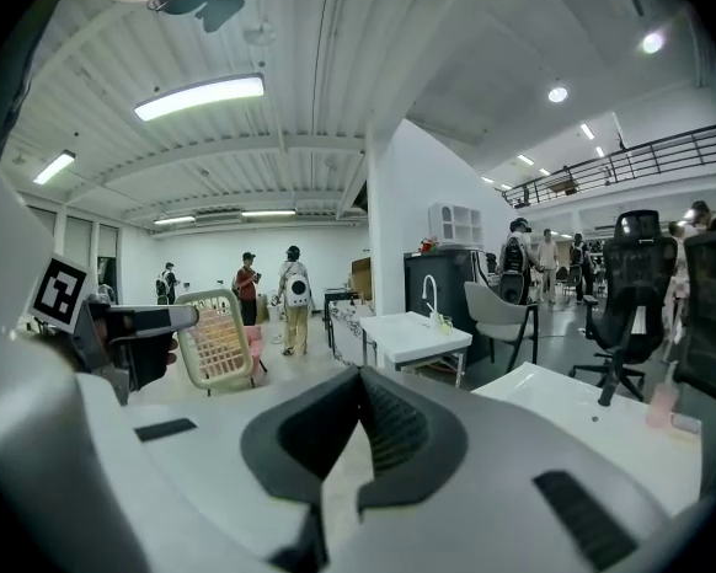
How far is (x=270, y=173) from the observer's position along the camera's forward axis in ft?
8.936

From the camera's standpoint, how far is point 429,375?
1.397 metres

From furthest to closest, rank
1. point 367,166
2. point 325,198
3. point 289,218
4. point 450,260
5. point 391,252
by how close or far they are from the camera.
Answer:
point 289,218, point 325,198, point 367,166, point 391,252, point 450,260

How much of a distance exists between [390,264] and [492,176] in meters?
7.095

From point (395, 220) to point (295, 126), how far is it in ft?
5.457

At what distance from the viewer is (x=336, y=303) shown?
2263mm

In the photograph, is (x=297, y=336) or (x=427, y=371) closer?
(x=427, y=371)

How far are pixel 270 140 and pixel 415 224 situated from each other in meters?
2.369

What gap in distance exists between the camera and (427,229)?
2841 mm

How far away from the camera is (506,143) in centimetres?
405.3

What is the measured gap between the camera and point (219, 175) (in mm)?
2440

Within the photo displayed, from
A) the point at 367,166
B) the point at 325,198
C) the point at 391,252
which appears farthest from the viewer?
the point at 325,198

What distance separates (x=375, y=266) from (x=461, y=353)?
1180 millimetres

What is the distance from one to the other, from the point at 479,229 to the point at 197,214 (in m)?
6.219

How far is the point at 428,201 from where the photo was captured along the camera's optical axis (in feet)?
9.224

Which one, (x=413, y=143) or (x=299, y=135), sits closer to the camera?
(x=299, y=135)

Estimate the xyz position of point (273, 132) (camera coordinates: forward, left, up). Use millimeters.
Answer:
(1757, 1050, 1896)

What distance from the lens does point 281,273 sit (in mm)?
2502

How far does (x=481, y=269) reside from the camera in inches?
58.46

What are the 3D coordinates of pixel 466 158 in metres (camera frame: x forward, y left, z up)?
(5.294, -3.966, 4.661)

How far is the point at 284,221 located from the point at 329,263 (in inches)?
61.10

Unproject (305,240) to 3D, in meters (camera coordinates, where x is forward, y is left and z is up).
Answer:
(4.547, 1.338, 1.173)

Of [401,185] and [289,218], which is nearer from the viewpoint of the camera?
[401,185]
